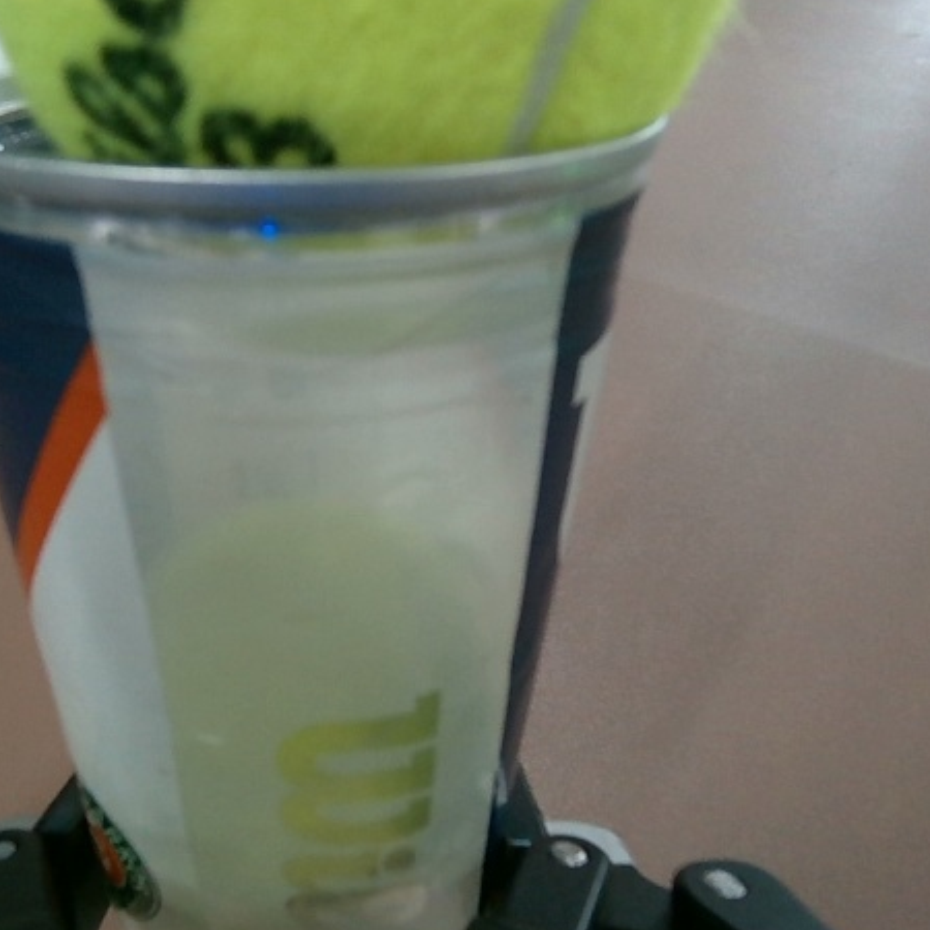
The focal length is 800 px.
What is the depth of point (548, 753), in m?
0.247
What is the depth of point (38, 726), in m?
0.259
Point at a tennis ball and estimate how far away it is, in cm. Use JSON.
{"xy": [131, 77], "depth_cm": 7.0}
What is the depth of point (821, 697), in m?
0.257
